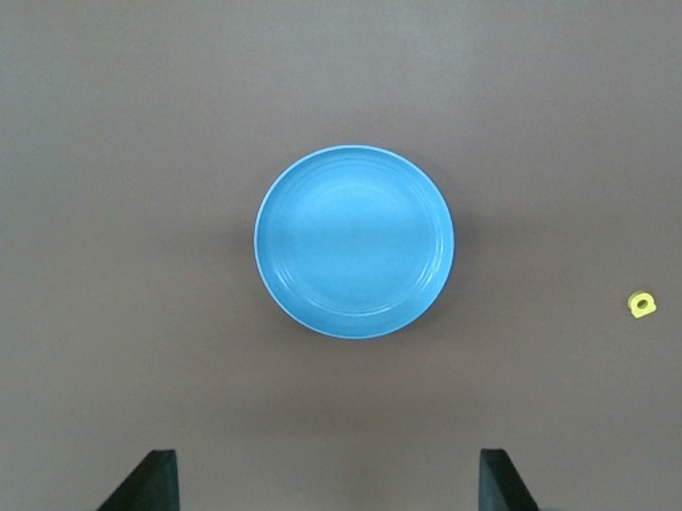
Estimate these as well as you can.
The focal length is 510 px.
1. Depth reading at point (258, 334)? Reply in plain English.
About 22.0 inches from the camera.
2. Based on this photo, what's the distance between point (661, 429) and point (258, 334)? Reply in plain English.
Just about 18.5 inches.
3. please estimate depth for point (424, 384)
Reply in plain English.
I'd estimate 22.2 inches.
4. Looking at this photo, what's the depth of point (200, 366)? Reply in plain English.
Maybe 22.6 inches.
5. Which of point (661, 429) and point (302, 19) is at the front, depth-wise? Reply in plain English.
The closer one is point (302, 19).
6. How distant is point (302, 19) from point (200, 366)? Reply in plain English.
I'd say 14.8 inches.
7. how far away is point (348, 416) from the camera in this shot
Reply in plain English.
I'd say 22.8 inches.
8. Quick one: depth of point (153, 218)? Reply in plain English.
It's about 21.1 inches away.
